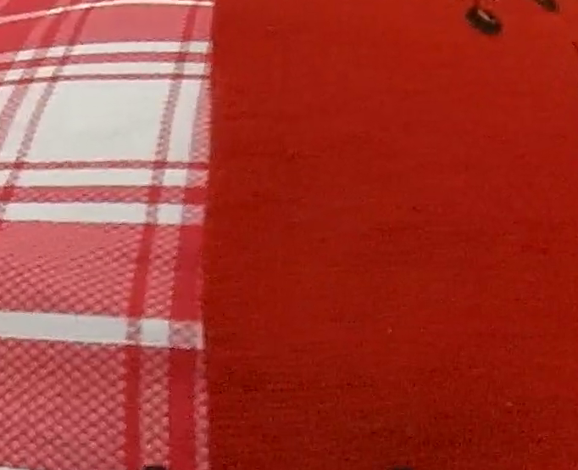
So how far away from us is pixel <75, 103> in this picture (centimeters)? 17.4 centimeters
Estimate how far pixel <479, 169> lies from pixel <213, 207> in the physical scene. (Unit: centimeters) 8.7 centimeters
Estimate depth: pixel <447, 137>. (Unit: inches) 6.7 inches
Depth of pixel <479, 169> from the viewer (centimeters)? 16.4 centimeters
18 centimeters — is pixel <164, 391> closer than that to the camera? Yep
